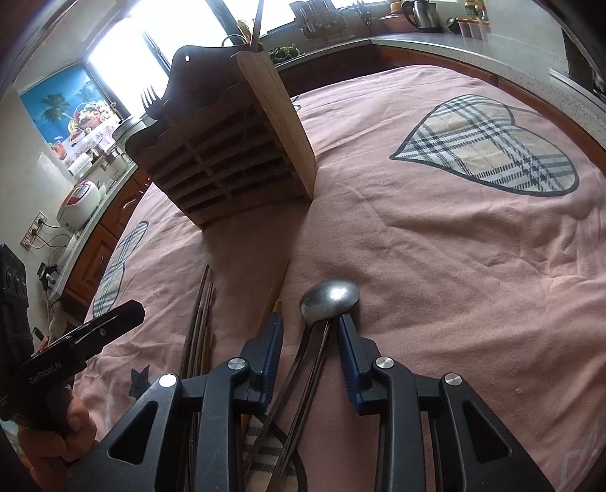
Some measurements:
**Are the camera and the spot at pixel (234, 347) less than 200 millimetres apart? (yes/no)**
Yes.

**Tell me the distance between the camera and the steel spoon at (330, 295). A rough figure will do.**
129 millimetres from the camera.

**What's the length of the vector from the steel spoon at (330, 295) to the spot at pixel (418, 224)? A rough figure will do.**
About 74 millimetres, straight-line.

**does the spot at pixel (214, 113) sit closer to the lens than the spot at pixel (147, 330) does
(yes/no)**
Yes.

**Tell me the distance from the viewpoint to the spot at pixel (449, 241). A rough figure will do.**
That's 124 millimetres.

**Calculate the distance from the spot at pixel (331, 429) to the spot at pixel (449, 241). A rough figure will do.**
Roughly 124 millimetres in a straight line.

